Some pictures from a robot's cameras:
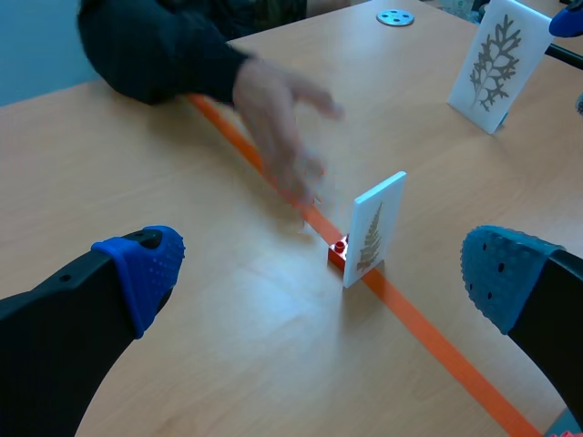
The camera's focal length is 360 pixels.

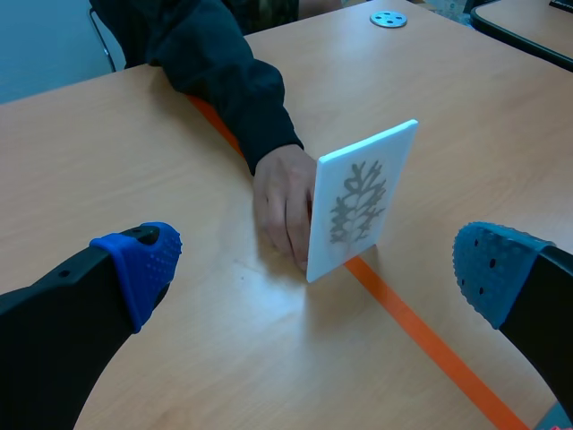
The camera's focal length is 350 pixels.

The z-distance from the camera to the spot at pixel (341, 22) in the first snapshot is 71.1 cm.
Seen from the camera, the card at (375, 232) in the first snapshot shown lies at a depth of 30.8 cm.
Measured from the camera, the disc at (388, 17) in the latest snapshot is 73.8 cm away.
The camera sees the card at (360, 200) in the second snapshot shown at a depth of 28.6 cm.
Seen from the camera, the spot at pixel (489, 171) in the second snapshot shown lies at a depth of 45.1 cm.
